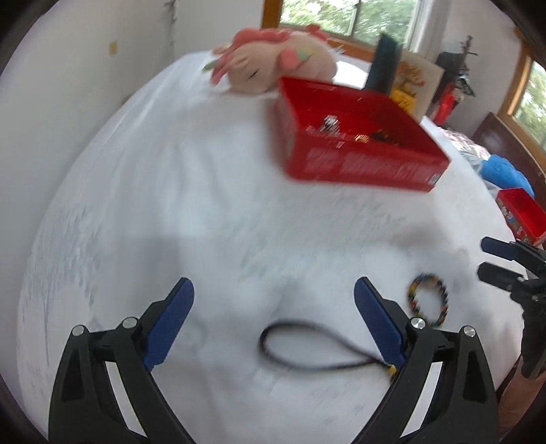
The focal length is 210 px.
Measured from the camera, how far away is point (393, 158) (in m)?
0.22

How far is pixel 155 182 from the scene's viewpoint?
0.23 metres

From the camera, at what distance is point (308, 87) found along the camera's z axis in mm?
341

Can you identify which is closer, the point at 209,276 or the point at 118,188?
the point at 209,276

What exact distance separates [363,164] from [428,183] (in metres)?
0.13

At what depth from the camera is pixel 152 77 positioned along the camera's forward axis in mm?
1173

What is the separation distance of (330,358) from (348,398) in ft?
0.14

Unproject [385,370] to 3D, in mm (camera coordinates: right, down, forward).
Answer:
(97, 127, 130)

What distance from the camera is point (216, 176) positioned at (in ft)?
0.79

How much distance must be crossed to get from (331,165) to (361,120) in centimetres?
25.3

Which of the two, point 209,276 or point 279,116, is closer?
point 209,276

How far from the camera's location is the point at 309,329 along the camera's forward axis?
0.502 feet

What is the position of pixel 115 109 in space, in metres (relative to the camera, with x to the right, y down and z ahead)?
(-1.061, -0.768, 0.938)

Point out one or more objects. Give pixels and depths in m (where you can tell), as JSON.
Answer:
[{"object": "black cord necklace", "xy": [307, 352]}, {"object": "multicoloured bead bracelet", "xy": [428, 302]}, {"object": "red tin box", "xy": [358, 167], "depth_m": 0.231}]

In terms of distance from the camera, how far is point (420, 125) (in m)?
0.28

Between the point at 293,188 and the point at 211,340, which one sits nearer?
the point at 211,340

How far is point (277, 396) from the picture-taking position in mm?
119

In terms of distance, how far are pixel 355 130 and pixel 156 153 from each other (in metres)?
0.35
